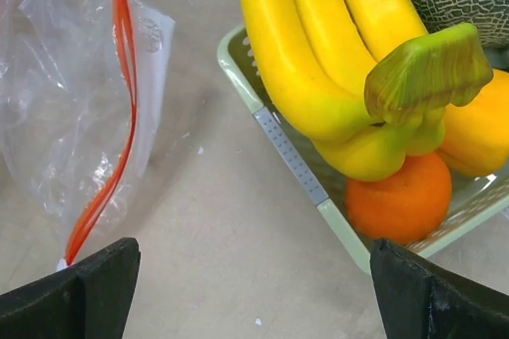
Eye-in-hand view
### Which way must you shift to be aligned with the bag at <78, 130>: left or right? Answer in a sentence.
In this image, the bag at <78, 130> sits on the gripper's left.

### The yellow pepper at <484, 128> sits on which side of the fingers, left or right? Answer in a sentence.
To bring the tool in line with the yellow pepper at <484, 128>, nudge it right.

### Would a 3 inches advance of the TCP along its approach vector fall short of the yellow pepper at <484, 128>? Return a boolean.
True

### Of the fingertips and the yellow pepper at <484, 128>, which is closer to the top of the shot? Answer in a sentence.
The yellow pepper at <484, 128> is nearer the top of the shot than the fingertips.

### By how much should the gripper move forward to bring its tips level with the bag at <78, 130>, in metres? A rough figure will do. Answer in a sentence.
Along the tool axis, the bag at <78, 130> sits beyond the tool tip by 0.23 metres.

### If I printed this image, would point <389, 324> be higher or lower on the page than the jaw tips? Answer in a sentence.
Point <389, 324> is lower in the image.

